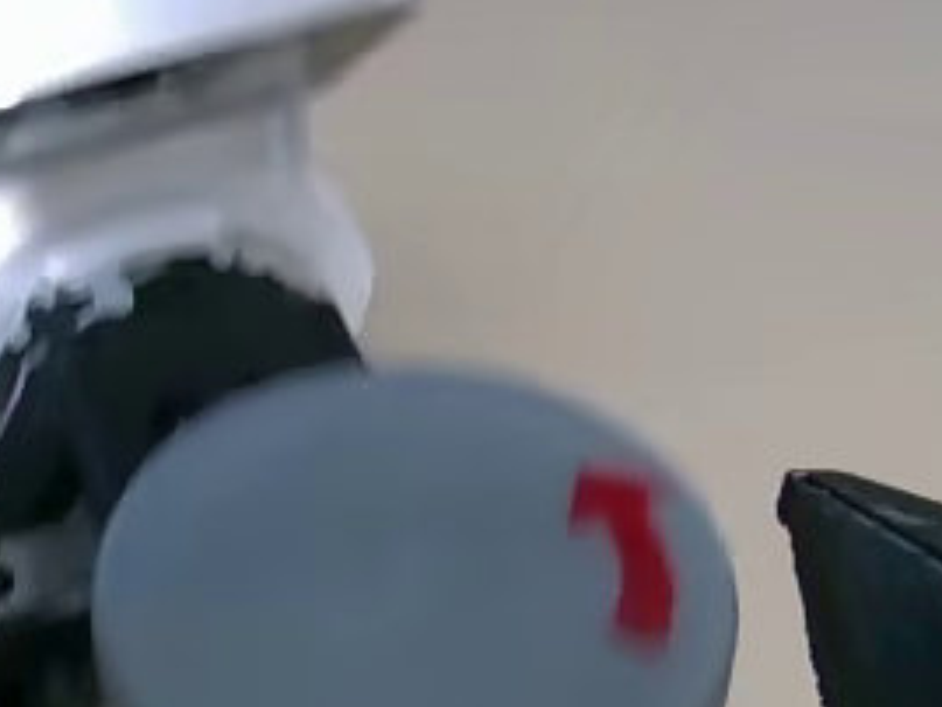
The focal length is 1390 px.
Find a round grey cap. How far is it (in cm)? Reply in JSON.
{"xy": [414, 617], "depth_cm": 10.6}
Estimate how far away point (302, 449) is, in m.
0.12
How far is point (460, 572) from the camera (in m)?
0.11
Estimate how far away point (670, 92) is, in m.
0.60
